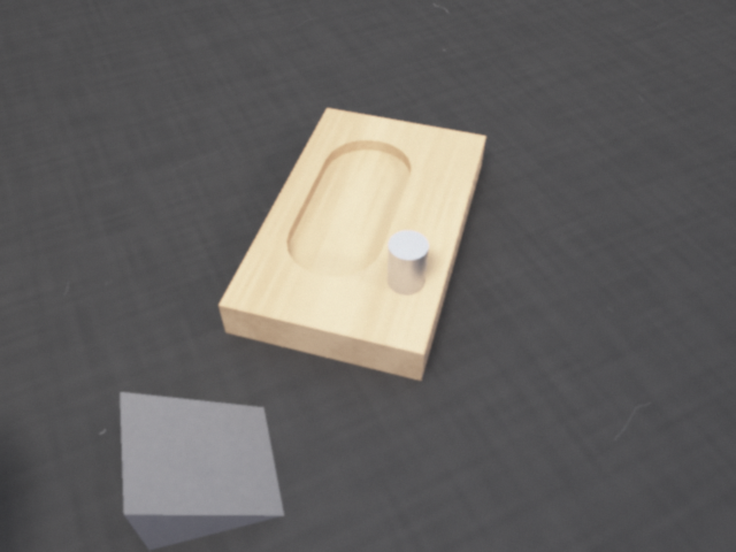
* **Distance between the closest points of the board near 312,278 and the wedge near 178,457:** 3.0 centimetres
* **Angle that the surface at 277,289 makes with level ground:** 0°
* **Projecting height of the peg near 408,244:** 2.2 centimetres
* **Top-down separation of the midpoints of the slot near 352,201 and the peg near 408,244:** 5.4 centimetres
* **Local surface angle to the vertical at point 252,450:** 56°
